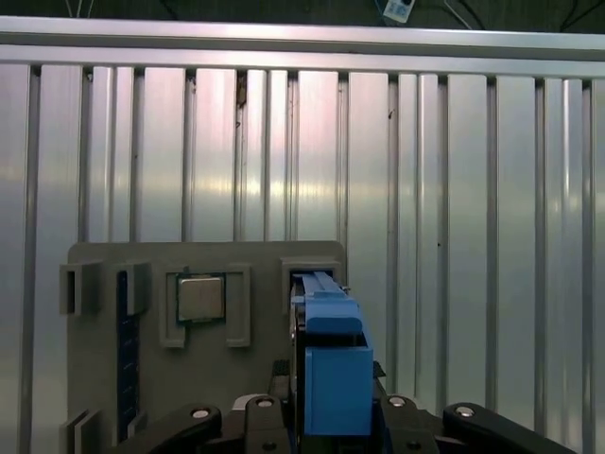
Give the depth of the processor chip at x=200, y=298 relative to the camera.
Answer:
Roughly 27.1 cm.
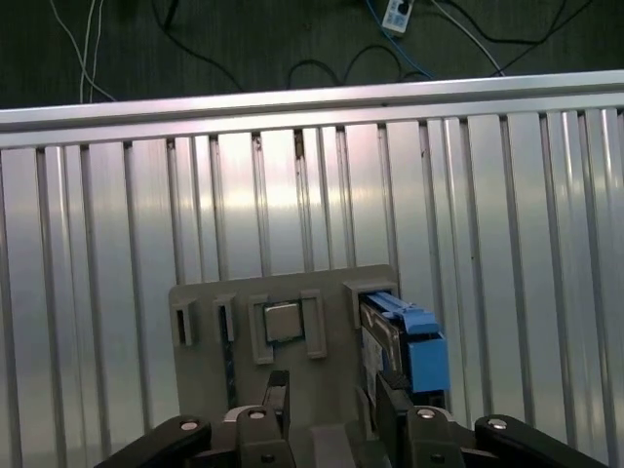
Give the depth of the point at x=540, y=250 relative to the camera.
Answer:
Roughly 37.2 cm.
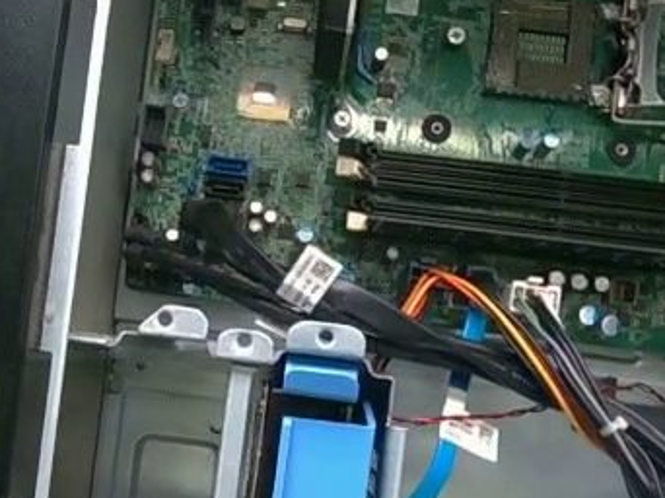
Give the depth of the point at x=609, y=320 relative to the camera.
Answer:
Roughly 31.3 cm.
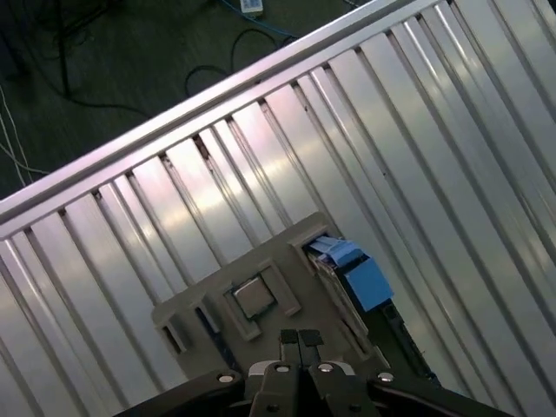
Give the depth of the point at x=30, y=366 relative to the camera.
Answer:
Roughly 35.1 cm.
